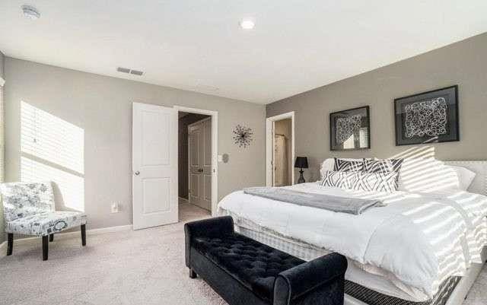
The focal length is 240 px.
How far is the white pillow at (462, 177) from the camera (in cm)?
260.4
